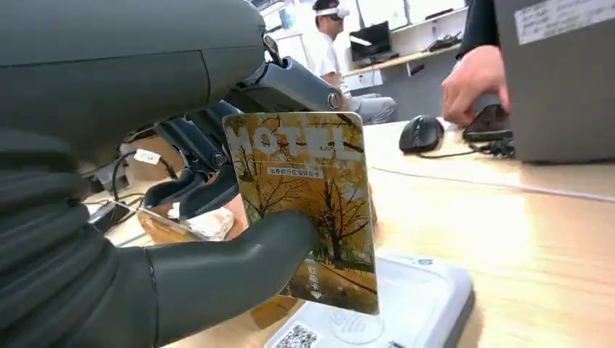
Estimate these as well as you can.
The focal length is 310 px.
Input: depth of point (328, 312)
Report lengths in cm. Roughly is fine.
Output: 19 centimetres.
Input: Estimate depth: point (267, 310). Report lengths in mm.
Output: 233 millimetres.
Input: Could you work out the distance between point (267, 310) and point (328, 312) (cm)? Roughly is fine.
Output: 6 centimetres.
